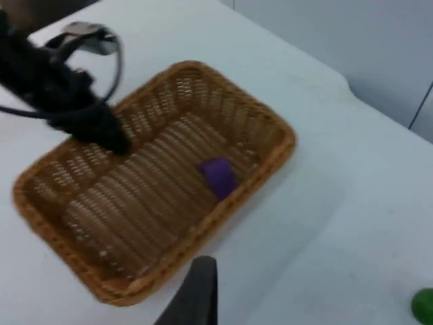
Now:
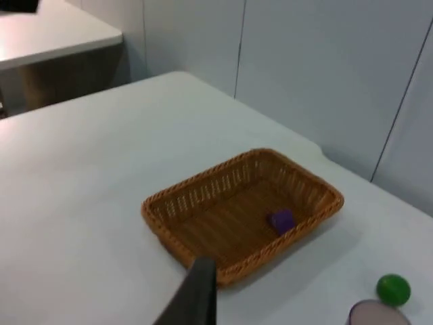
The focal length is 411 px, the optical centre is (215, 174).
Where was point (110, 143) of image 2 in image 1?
hidden
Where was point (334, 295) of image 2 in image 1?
[355, 314]
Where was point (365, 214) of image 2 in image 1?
[400, 185]
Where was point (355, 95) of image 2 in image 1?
[395, 14]
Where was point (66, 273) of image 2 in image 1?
[30, 303]
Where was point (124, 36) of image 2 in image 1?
out of view
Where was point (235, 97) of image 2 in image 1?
[236, 11]
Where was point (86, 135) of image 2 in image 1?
hidden
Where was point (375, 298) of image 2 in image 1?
[408, 315]
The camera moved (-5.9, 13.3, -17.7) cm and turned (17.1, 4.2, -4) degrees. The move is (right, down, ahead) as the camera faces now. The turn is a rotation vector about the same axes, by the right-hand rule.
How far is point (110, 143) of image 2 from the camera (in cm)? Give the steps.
Match in image 1: hidden, so can't triangulate
Depth by eye ~ 86.3 cm
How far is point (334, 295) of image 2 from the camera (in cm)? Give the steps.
Match in image 1: (355, 314)
Lens distortion: small
Without the rotation = (355, 314) rotated by (-17.1, -4.2, 4) degrees = (326, 477)
Shift in y = 477 - 295 = 182 px
Pixels from centre = 477 - 174 = 303 px
Depth = (focal length * move down - pixels from centre * move ahead) / shift = (411 * 13.3 - 303 * (-17.7)) / 182 = (5466.3 - (-5363.1)) / 182 = 10829.4 / 182 = 59.5 cm
